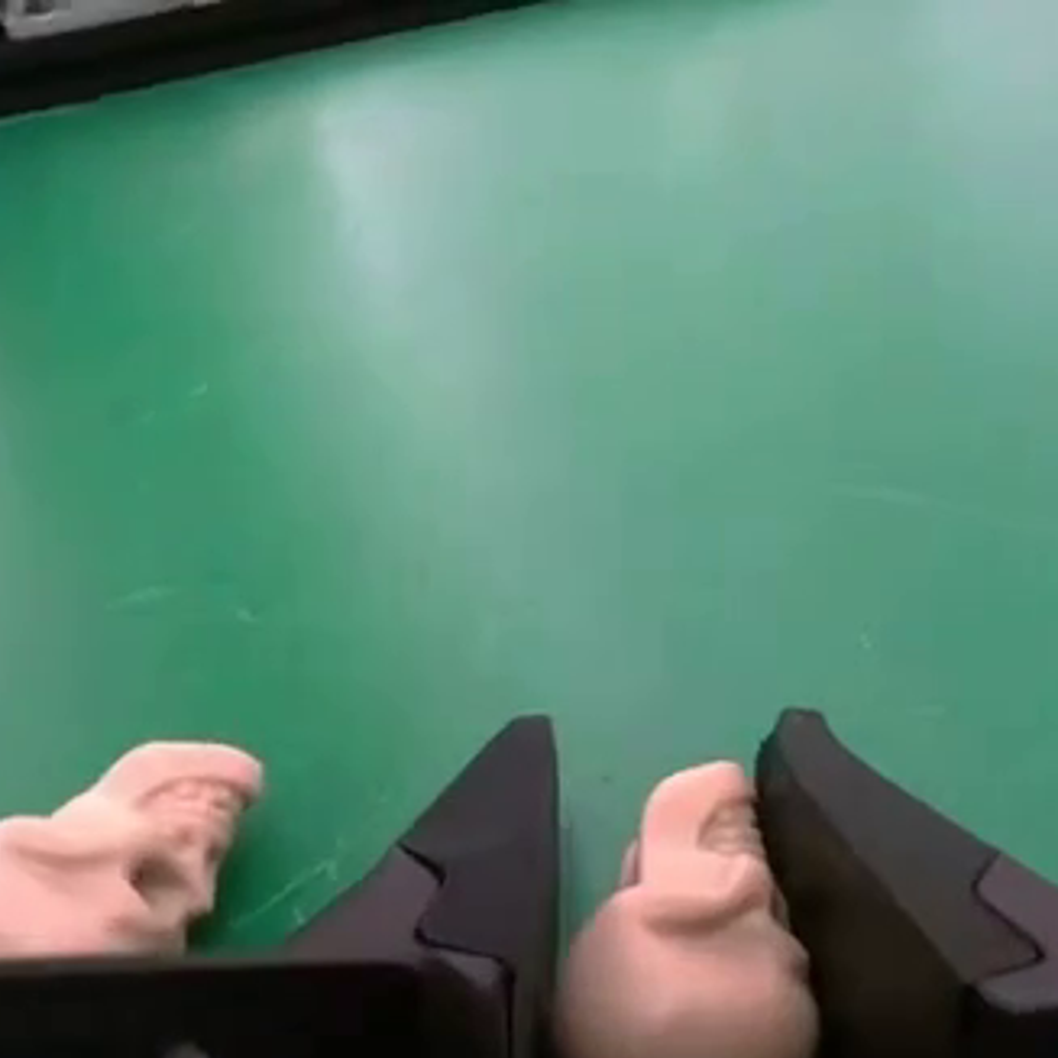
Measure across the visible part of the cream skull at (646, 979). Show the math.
Physical size ≈ 1.9 cm
Edges: (553, 1009), (787, 934)
Size in pixels = √((787 − 553)² + (1009 − 934)²) = 246 px
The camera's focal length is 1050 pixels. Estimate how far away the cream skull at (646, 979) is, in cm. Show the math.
Depth = focal length × physical size / size in pixels = 1050 × 1.9 / 246 = 8.1 cm
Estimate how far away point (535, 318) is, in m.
0.17
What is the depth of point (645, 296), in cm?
17.1
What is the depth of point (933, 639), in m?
0.12
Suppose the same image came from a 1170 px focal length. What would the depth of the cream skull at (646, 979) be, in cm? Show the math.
Depth = focal length × physical size / size in pixels = 1170 × 1.9 / 246 = 9.0 cm
